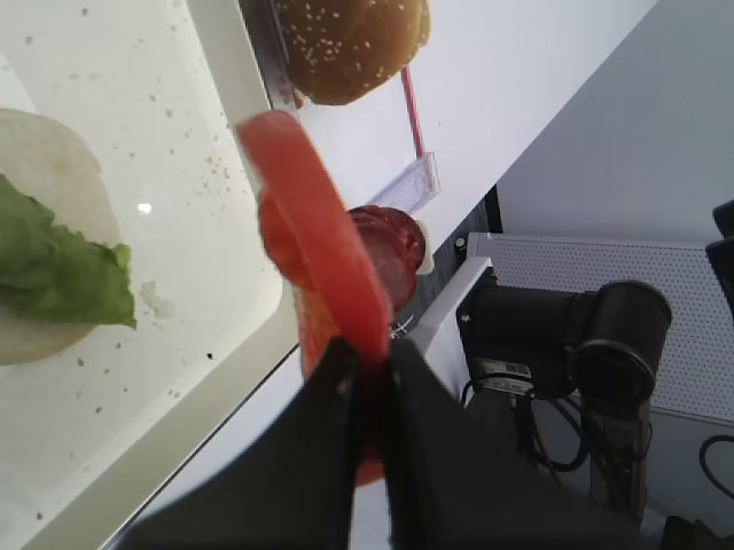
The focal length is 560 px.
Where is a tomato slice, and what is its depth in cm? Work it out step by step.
Position in the image: (312, 240)
Edge pixels: (250, 119), (378, 369)
Apparent span = sqrt((378 - 250)^2 + (369 - 119)^2) = 281 px
True span: about 5.3 cm
Depth = focal length * true span / apparent span = 560 * 5.3 / 281 = 10.6 cm
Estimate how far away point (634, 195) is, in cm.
166.1
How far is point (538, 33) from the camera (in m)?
0.680
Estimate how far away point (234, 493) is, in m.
0.064
